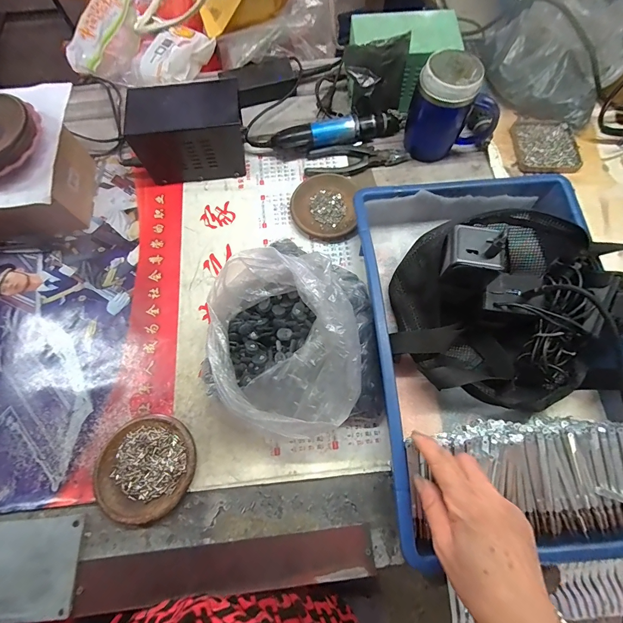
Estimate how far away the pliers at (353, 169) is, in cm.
54.8
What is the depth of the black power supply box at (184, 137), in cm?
51.6
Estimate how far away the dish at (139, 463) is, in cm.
39.7
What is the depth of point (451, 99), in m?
0.463
